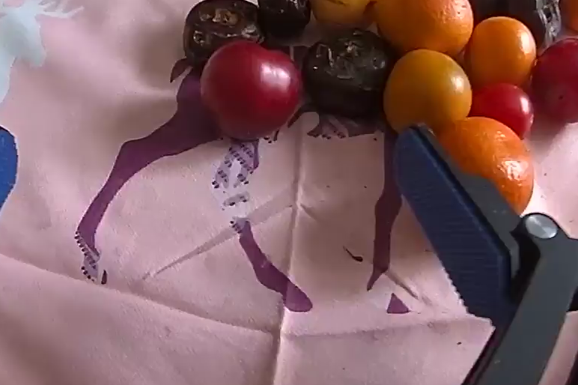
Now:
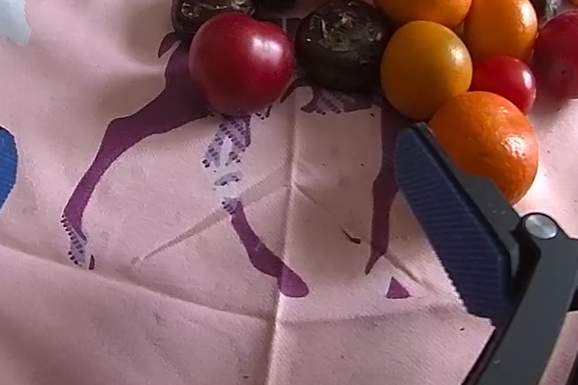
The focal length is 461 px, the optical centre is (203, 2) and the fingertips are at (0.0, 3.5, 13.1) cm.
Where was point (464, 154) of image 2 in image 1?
[463, 166]
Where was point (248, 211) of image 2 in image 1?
[255, 230]
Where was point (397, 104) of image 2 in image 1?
[399, 129]
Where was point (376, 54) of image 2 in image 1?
[379, 81]
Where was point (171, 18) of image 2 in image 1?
[183, 45]
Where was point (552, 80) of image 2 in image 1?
[550, 105]
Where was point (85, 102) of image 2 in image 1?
[99, 124]
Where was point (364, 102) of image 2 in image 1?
[368, 127]
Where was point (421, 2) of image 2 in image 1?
[424, 31]
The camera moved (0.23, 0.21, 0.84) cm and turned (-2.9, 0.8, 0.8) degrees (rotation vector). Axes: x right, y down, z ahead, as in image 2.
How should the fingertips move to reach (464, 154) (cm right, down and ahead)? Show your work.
Same point in image 1: (463, 166)
Lens distortion: too large to triangulate
Depth by eye ≈ 12.2 cm
Right of the camera ≈ 8.2 cm
Down from the camera ≈ 4.8 cm
Offset = (right, down, depth) - fingertips = (8.2, 4.8, 12.2) - (0.0, 3.5, 13.1) = (8.2, 1.3, -0.9) cm
Would the fingertips close on that exact spot? no
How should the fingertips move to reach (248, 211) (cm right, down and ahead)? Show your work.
Same point in image 1: (255, 230)
Lens distortion: too large to triangulate
Depth by eye ≈ 15.5 cm
Right of the camera ≈ 1.6 cm
Down from the camera ≈ 7.6 cm
Offset = (right, down, depth) - fingertips = (1.6, 7.6, 15.5) - (0.0, 3.5, 13.1) = (1.6, 4.1, 2.4) cm
Would the fingertips close on that exact spot? no
